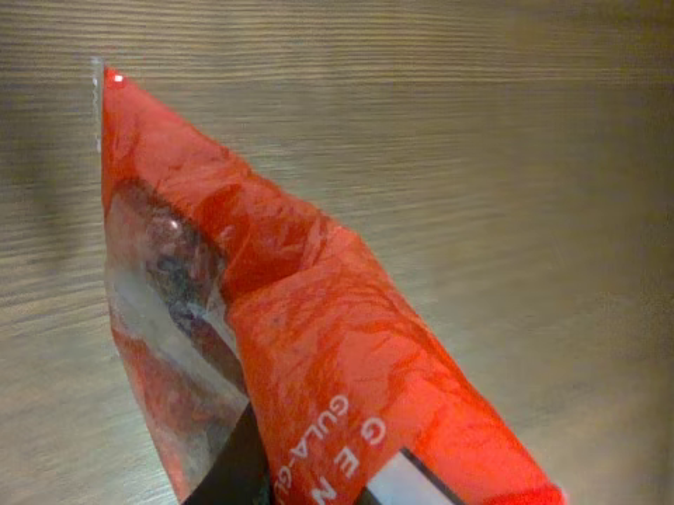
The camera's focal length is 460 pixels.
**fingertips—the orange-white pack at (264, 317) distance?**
3.4 cm

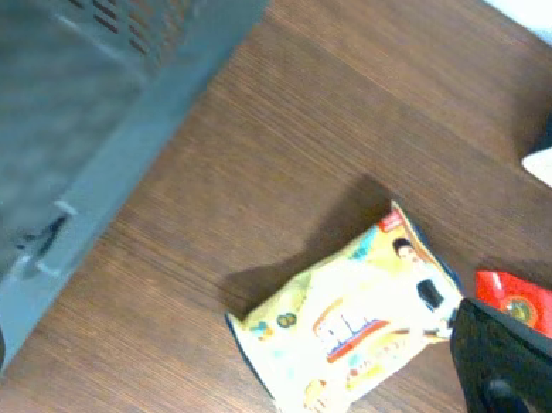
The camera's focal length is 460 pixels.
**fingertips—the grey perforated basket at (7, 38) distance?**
37.8 cm

